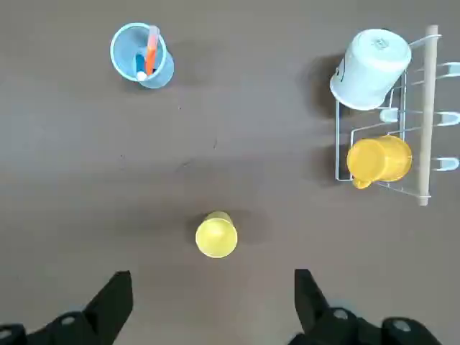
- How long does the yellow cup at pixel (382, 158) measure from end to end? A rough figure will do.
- 96mm
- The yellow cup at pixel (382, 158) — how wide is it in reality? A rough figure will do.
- 67mm
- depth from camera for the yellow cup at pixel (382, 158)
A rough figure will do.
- 402mm
